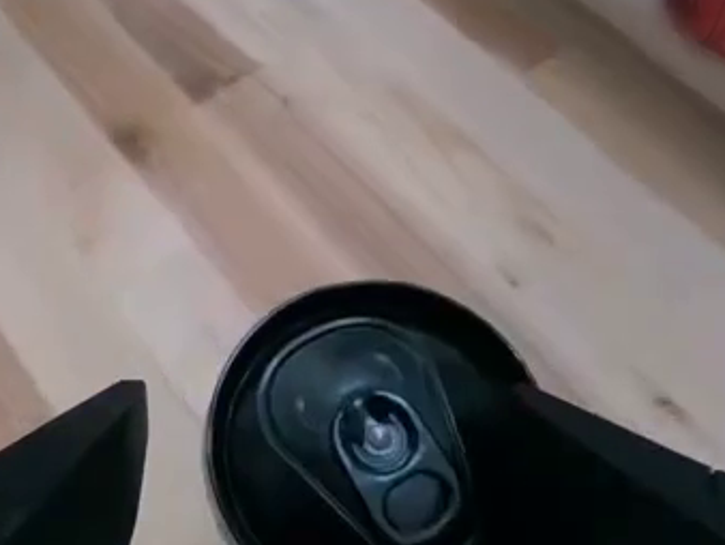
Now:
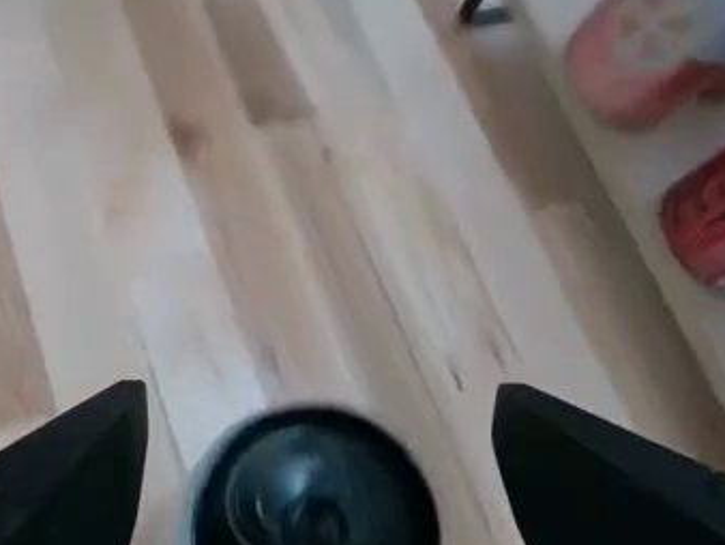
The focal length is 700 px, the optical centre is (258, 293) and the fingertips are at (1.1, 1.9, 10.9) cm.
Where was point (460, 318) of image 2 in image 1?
[489, 213]
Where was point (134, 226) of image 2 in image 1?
[107, 247]
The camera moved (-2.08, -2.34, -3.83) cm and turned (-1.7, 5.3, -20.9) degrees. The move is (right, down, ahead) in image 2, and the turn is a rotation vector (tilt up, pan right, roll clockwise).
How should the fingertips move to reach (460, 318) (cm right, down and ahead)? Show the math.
Match in image 1: (489, 213)
Lens distortion: small
Corrected for the turn = (489, 213) rotated by (1.7, -5.3, 20.9) degrees = (437, 269)
Parallax in y = 269 − 318 = -49 px
Pixels from centre = 269 − 293 = -24 px
Depth = (focal length × move down − pixels from centre × move ahead) ÷ parallax = (700 × (-2.34) − (-24) × (-3.83)) ÷ (-49) = (-1638 − 91.92) ÷ (-49) = -1729.92 ÷ (-49) = 35.3 cm
Right of the camera = (x − centre x) × depth ÷ focal length = (460 − 258) × 35.3 ÷ 700 = 10.2 cm
Down from the camera = (y − centre y) × depth ÷ focal length = (318 − 293) × 35.3 ÷ 700 = 1.3 cm
From the fingertips = (right, down, depth) − fingertips = (10.2, 1.3, 35.3) − (1.1, 1.9, 10.9) = (9.1, -0.6, 24.4) cm
Would closing now pinch that exact spot? no
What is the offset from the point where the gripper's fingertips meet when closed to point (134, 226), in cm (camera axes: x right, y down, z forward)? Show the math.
Match in image 1: (107, 247)
Lens distortion: small
Corrected for the turn = (107, 247) rotated by (1.7, -5.3, 20.9) degrees = (70, 161)
Parallax in y = 161 − 226 = -65 px
Pixels from centre = 161 − 293 = -132 px
Depth = (focal length × move down − pixels from centre × move ahead) ÷ parallax = (700 × (-2.34) − (-132) × (-3.83)) ÷ (-65) = (-1638 − 505.56) ÷ (-65) = -2143.56 ÷ (-65) = 33.0 cm
Right of the camera = (x − centre x) × depth ÷ focal length = (134 − 258) × 33.0 ÷ 700 = -5.8 cm
Down from the camera = (y − centre y) × depth ÷ focal length = (226 − 293) × 33.0 ÷ 700 = -3.2 cm
From the fingertips = (right, down, depth) − fingertips = (-5.8, -3.2, 33.0) − (1.1, 1.9, 10.9) = (-6.9, -5.1, 22.1) cm
Would closing now pinch that exact spot? no
